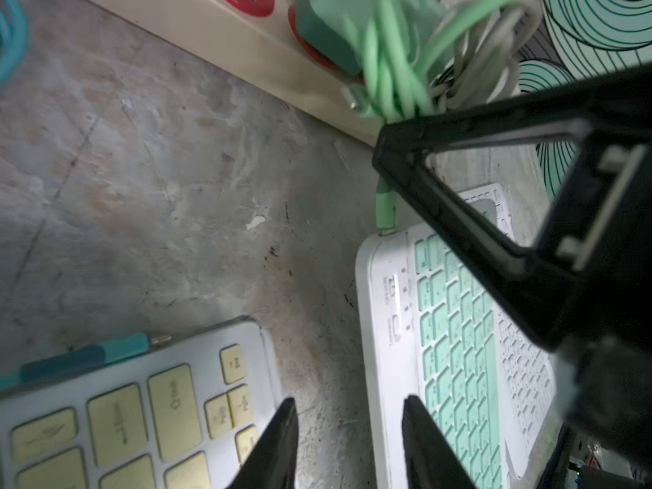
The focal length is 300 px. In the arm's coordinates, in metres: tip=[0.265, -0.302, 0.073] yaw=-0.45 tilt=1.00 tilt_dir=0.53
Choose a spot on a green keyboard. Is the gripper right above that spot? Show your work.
Green keyboard: at (452, 341)
Where the gripper would land: (264, 384)
Gap right in the picture ≈ 0.093 m
Gap up in the picture ≈ 0.016 m
Picture right, in the arm's axes = (cos(yaw), sin(yaw)) = (cos(-0.45), sin(-0.45)) = (0.900, -0.435)
Picture up, in the arm's axes = (-sin(yaw), cos(yaw)) = (0.435, 0.900)
Move = gap right * picture right + gap up * picture up = 0.093 * (0.900, -0.435) + 0.016 * (0.435, 0.900) = (0.091, -0.026) m
Goal = tip + move = (0.265, -0.302) + (0.091, -0.026) = (0.356, -0.328) m
Distance to move = sqrt(0.091^2 + (-0.026)^2) = 0.095 m
Lined up (within 0.02 m)? 0.095 >= 0.02, so no
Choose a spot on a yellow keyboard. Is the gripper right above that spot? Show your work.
Yellow keyboard: at (113, 425)
Where the gripper would land: (264, 384)
Gap right in the picture ≈ -0.056 m
Gap up in the picture ≈ -0.007 m
Picture right, in the arm's axes = (cos(yaw), sin(yaw)) = (cos(-0.45), sin(-0.45)) = (0.900, -0.435)
Picture up, in the arm's axes = (-sin(yaw), cos(yaw)) = (0.435, 0.900)
Move = gap right * picture right + gap up * picture up = -0.056 * (0.900, -0.435) + (-0.007) * (0.435, 0.900) = (-0.053, 0.018) m
Goal = tip + move = (0.265, -0.302) + (-0.053, 0.018) = (0.212, -0.284) m
Distance to move = sqrt((-0.053)^2 + 0.018^2) = 0.056 m
Lined up (within 0.02 m)? 0.056 >= 0.02, so no
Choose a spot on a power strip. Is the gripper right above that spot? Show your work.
Power strip: at (262, 47)
Where the gripper would land: (264, 384)
Gap right in the picture ≈ -0.028 m
Gap up in the picture ≈ 0.144 m
Picture right, in the arm's axes = (cos(yaw), sin(yaw)) = (cos(-0.45), sin(-0.45)) = (0.900, -0.435)
Picture up, in the arm's axes = (-sin(yaw), cos(yaw)) = (0.435, 0.900)
Move = gap right * picture right + gap up * picture up = -0.028 * (0.900, -0.435) + 0.144 * (0.435, 0.900) = (0.037, 0.142) m
Goal = tip + move = (0.265, -0.302) + (0.037, 0.142) = (0.302, -0.160) m
Distance to move = sqrt(0.037^2 + 0.142^2) = 0.147 m
Lined up (within 0.02 m)? 0.147 >= 0.02, so no
